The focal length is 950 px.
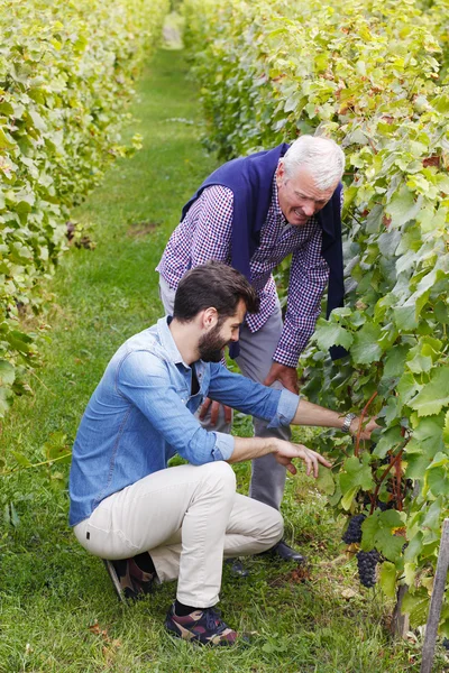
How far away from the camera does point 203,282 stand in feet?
10.9

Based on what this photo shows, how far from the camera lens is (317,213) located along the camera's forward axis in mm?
3803

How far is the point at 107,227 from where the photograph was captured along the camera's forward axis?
10031mm

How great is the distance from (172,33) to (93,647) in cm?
4470

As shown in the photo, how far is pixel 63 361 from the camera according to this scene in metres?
6.11

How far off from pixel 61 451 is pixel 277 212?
1.31 metres

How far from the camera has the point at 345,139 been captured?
389 centimetres

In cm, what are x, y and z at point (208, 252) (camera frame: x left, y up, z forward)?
(6, 33, 378)

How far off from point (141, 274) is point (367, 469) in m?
5.44

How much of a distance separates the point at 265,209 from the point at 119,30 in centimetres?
1026

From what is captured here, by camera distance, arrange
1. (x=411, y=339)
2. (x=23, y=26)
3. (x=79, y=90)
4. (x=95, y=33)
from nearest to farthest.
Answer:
(x=411, y=339) → (x=23, y=26) → (x=79, y=90) → (x=95, y=33)

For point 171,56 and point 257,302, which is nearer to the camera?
point 257,302

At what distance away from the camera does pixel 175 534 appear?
352 centimetres

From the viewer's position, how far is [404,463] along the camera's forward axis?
11.3 ft

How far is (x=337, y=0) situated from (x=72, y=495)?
5645 mm

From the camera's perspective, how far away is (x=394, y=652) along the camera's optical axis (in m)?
3.32

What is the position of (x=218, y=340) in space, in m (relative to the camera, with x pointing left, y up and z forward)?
(0.02, -0.01, 3.36)

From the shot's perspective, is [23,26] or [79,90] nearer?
[23,26]

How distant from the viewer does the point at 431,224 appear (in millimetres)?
2531

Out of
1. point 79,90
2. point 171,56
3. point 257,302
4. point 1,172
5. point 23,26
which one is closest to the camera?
point 257,302

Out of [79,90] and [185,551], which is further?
[79,90]

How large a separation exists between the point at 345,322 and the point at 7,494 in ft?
6.52

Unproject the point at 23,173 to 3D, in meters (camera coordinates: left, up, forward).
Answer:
(1.14, 0.92, 5.36)
